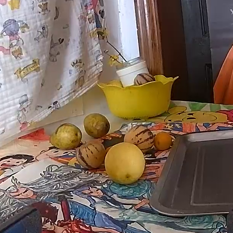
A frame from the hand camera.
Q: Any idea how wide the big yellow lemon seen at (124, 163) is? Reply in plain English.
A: The breadth of the big yellow lemon seen at (124, 163) is about 5.4 cm.
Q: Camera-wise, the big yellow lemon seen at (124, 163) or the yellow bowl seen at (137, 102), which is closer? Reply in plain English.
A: Comparing the big yellow lemon seen at (124, 163) and the yellow bowl seen at (137, 102), the smaller distance from the camera belongs to the big yellow lemon.
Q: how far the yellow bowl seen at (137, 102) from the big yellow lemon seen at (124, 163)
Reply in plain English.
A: The 3D distance between the yellow bowl seen at (137, 102) and the big yellow lemon seen at (124, 163) comes to 36.6 cm.
